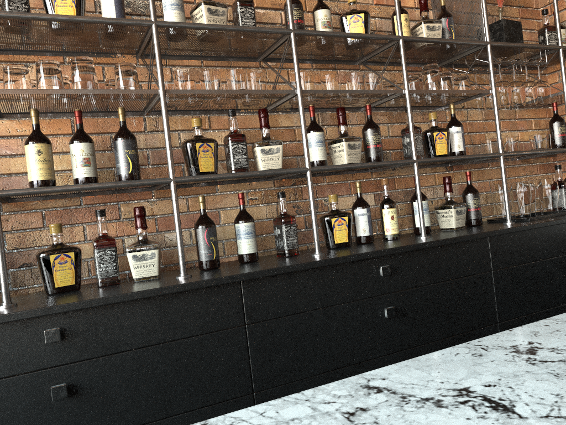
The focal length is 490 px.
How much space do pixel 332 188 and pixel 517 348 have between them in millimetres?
1910

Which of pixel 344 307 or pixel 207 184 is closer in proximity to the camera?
pixel 344 307

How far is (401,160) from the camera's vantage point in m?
2.22

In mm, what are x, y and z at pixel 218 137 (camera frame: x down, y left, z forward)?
(-342, 294, 2236)

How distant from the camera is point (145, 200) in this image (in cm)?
210

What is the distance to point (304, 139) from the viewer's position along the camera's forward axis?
201 cm

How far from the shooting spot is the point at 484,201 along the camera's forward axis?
2.93 metres

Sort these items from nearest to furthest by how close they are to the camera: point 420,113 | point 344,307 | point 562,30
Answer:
point 344,307 < point 420,113 < point 562,30

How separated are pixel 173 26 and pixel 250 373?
1.29 meters

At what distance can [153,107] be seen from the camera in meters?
1.99

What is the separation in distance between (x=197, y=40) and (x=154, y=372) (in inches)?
50.9

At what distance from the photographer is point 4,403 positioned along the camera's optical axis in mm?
1413

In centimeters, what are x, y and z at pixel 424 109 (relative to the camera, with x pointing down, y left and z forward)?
(-58, -80, 276)

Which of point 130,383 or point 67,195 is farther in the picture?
point 67,195

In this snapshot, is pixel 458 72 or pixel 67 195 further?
pixel 458 72

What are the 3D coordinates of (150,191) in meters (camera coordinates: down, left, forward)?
(-0.09, 0.57, 2.09)

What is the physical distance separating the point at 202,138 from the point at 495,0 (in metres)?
2.22

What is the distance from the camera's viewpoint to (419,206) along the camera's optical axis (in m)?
2.25

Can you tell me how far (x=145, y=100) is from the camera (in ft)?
6.90

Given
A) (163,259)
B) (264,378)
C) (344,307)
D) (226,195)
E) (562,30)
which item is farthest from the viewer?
(562,30)

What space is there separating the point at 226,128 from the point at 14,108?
2.82ft

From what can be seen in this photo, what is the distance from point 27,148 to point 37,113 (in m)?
0.13

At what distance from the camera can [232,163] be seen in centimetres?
201
